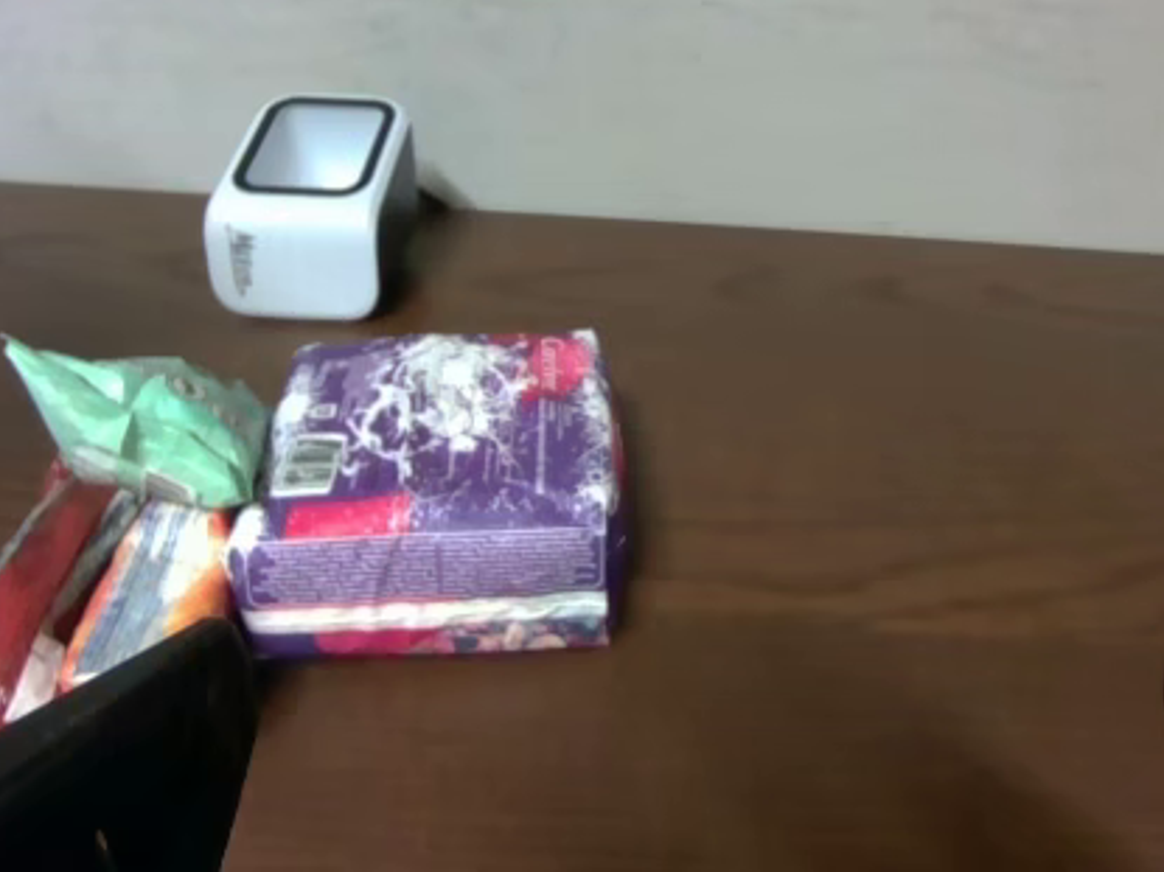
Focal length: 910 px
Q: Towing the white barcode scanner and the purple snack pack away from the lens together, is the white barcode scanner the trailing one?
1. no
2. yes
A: 1
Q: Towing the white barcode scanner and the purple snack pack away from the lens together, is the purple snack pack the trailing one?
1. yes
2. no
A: 1
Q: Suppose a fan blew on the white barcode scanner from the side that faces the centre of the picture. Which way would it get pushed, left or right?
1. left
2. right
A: 1
